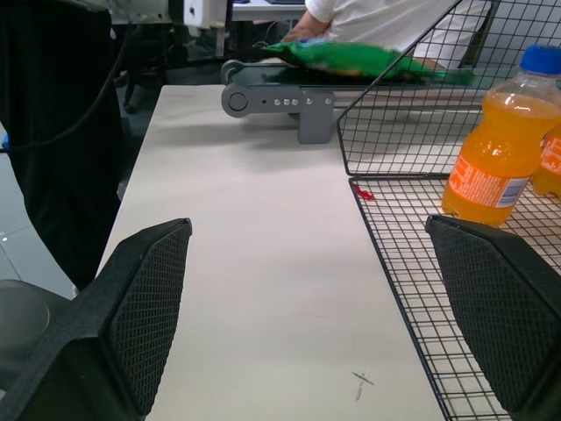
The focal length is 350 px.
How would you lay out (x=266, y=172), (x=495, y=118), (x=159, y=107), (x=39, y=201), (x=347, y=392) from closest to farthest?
1. (x=347, y=392)
2. (x=495, y=118)
3. (x=266, y=172)
4. (x=159, y=107)
5. (x=39, y=201)

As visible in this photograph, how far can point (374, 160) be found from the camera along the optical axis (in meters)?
0.426

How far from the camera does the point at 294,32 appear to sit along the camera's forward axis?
1008 millimetres

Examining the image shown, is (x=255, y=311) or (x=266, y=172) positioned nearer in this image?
(x=255, y=311)

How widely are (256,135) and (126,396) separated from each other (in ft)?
1.412

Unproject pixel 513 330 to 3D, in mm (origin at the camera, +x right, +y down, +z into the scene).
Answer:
(46, 23, 67)

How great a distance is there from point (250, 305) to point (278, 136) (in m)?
0.277

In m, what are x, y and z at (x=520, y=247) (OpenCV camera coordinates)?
(0.051, 0.008, 0.073)

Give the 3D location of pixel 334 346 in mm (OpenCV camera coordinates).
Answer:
(37, 89, 229)

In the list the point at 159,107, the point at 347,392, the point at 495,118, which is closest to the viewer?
the point at 347,392

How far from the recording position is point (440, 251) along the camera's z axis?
95 mm

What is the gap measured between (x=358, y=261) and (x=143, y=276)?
241 mm

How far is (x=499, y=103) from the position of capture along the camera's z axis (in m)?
0.276

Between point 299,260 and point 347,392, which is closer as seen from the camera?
point 347,392

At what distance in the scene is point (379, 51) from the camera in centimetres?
42.5

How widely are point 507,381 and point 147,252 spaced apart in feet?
0.255

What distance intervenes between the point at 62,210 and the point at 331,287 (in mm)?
728

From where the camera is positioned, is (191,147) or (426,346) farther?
(191,147)

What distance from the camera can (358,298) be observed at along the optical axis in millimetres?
259

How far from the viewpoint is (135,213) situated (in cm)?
33.6

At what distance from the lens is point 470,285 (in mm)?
81

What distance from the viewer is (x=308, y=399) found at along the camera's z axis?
0.662 ft
